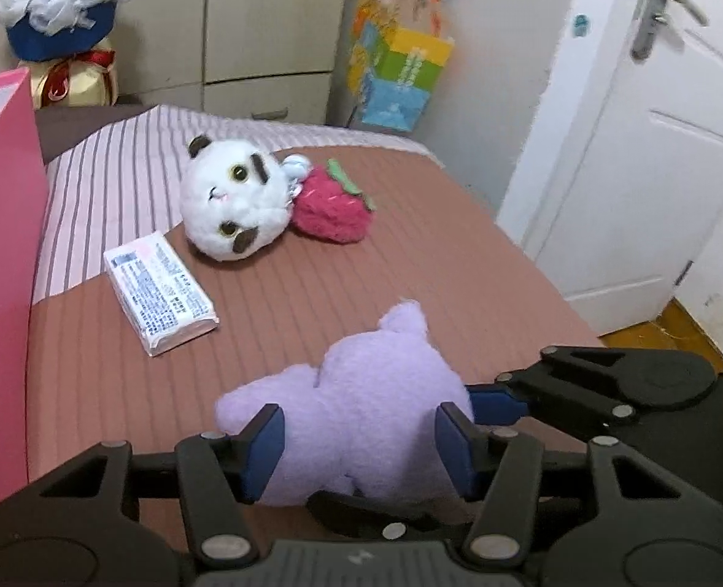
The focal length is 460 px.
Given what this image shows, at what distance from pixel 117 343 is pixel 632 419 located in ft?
0.793

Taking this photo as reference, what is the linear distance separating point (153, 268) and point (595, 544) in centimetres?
24.2

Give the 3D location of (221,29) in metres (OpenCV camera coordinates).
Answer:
(-0.306, -0.588, 0.860)

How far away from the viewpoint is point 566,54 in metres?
0.540

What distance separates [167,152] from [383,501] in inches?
13.28

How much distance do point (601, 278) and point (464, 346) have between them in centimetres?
91.5

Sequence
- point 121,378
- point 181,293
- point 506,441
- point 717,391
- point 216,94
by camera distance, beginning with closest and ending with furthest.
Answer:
point 506,441 < point 717,391 < point 121,378 < point 181,293 < point 216,94

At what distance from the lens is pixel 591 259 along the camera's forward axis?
933mm

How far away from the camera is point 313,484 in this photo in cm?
14.8

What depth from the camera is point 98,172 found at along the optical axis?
32.5 cm

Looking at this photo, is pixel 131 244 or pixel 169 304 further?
pixel 131 244

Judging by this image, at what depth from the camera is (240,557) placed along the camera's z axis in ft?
0.182

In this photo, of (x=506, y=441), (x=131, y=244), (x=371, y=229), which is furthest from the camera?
(x=371, y=229)

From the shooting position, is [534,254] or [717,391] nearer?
[717,391]

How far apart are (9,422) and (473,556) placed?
197 millimetres

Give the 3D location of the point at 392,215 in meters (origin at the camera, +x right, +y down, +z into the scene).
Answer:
(0.024, -0.061, 0.358)

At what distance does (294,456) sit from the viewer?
0.143 m

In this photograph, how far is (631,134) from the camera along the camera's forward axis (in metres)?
0.697

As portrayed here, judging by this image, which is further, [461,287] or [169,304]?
[461,287]

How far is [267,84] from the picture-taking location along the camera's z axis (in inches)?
40.18

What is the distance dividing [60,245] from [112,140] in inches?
5.72

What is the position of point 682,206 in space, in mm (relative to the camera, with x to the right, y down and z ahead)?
(813, -227, 939)

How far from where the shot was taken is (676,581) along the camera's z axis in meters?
0.044
